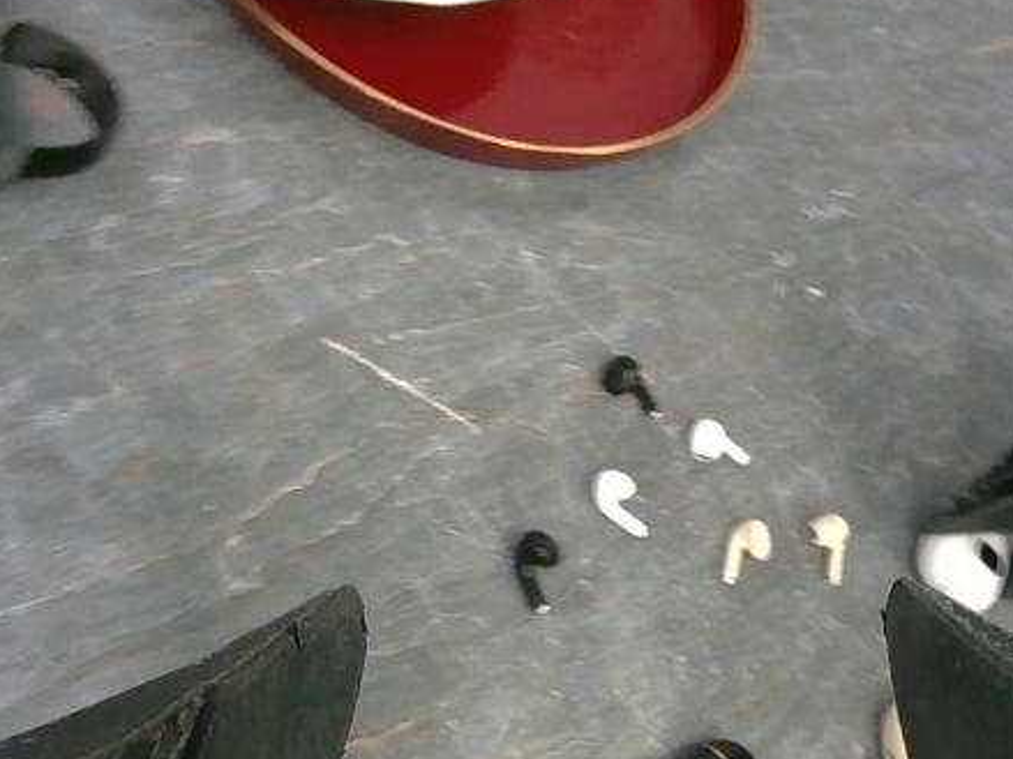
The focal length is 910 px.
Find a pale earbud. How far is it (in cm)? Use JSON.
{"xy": [751, 538], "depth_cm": 40.1}
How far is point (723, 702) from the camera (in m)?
0.380
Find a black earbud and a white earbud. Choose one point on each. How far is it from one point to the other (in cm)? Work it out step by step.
Black earbud: at (536, 552), depth ≈ 35.3 cm
White earbud: at (612, 492), depth ≈ 37.8 cm
Offset in the image plane ≈ 3.7 cm
Depth offset = 37.8 − 35.3 = 2.5 cm
Straight-line distance = √(offset in the image plane² + depth offset²) = √(3.7² + 2.5²) = 4.5 cm
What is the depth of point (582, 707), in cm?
35.2
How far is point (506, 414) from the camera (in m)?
0.376
